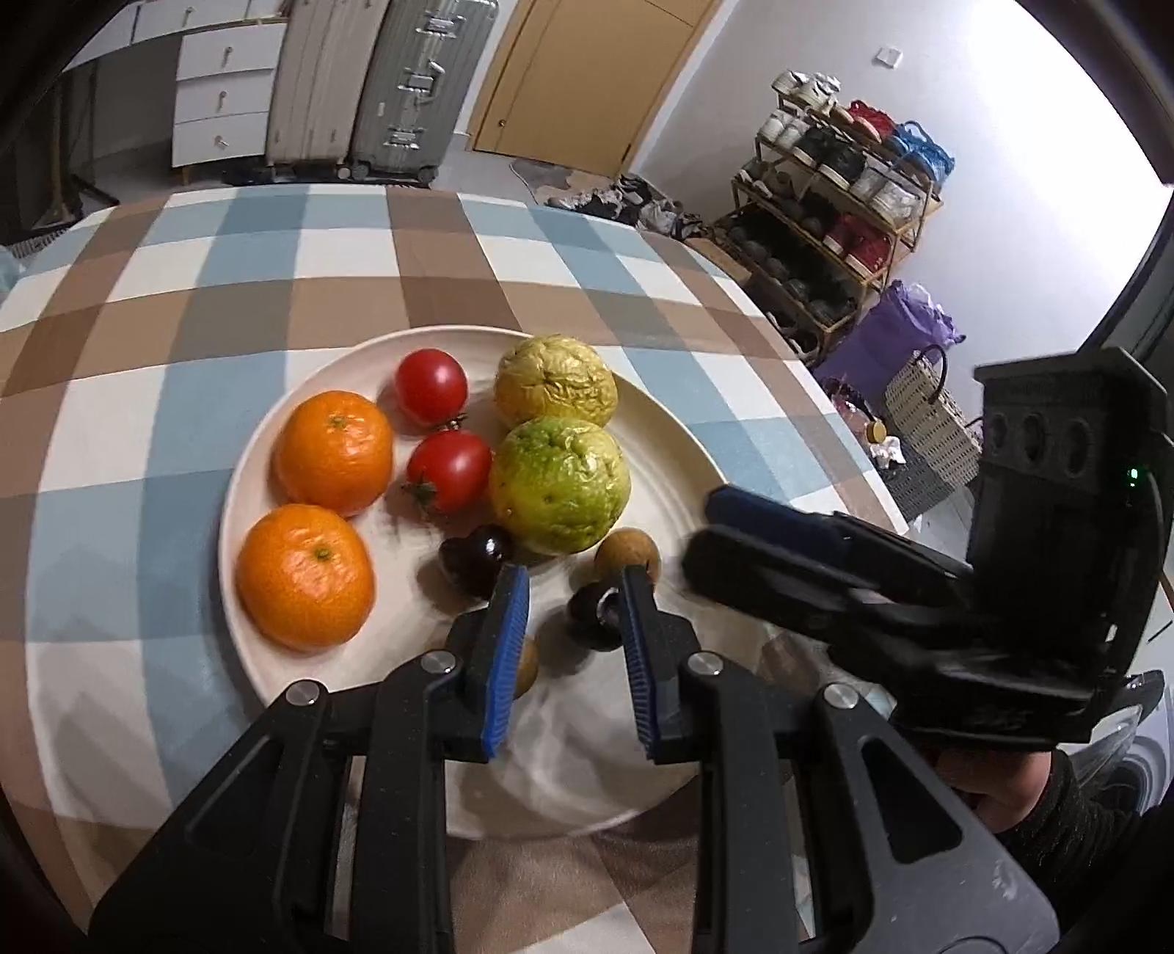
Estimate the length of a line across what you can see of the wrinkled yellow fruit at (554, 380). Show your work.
Physical size ~ 4.8 cm
Edge pixels: (494, 382), (614, 380)
Size in pixels = sqrt((614 - 494)**2 + (382 - 380)**2) = 120 px
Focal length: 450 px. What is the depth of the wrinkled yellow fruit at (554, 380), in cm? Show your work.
Distance from the camera = focal length * physical size / size in pixels = 450 * 4.8 / 120 = 18.0 cm
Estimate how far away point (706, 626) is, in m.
0.171
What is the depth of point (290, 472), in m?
0.118
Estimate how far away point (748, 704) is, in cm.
6.7
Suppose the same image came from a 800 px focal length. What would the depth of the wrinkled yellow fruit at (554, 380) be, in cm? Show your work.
Distance from the camera = focal length * physical size / size in pixels = 800 * 4.8 / 120 = 32.0 cm
